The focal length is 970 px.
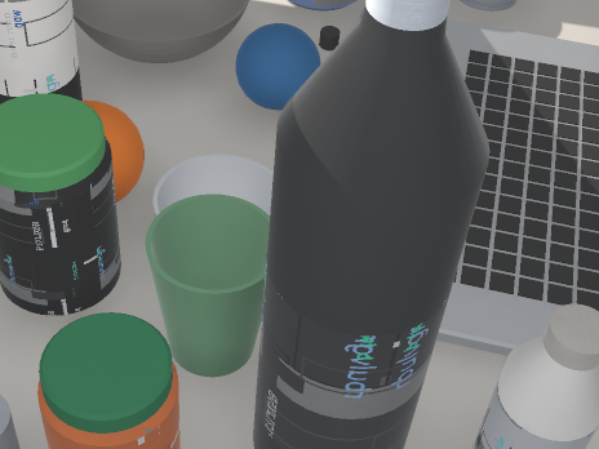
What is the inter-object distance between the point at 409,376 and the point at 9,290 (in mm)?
275

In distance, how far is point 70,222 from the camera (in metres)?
0.56

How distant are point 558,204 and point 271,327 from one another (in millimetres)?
319

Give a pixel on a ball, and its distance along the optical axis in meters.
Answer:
(275, 63), 0.727 meters

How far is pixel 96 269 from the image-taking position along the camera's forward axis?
59.7cm

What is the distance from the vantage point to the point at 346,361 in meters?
0.44

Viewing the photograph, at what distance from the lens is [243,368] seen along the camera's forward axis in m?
0.60

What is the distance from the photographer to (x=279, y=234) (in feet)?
1.38

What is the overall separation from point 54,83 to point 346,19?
28.6 cm

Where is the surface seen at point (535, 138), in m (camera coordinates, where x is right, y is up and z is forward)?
(0.180, 0.066, 0.754)

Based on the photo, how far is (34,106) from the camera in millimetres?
566

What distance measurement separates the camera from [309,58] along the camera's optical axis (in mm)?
737

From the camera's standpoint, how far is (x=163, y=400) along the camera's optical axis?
0.46 m

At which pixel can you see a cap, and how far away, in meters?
(329, 38), 0.826 meters

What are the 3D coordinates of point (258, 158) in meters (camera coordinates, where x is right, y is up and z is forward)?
(-0.031, 0.050, 0.735)

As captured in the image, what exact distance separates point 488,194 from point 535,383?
0.830 feet

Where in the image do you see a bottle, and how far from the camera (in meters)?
(542, 414), 0.475 meters
